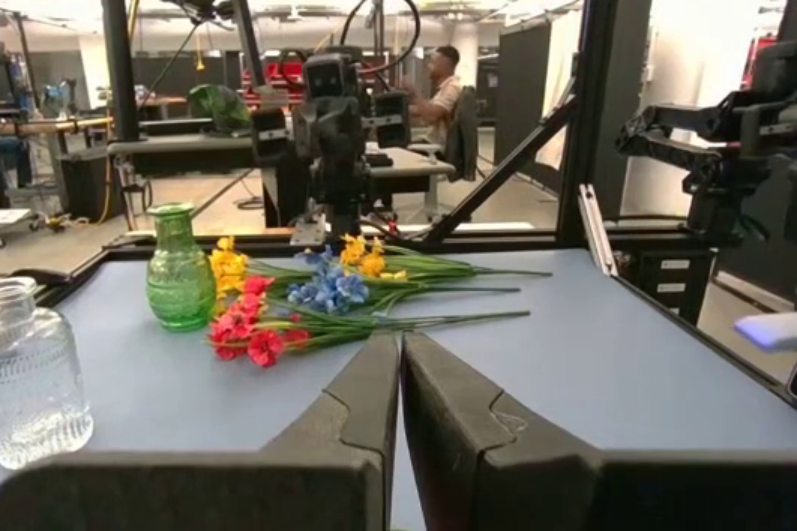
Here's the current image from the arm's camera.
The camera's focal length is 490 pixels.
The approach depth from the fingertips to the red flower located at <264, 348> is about 0.308 m.
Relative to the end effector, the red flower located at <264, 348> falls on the left.
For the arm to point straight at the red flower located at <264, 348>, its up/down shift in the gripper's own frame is 0.175 m down.
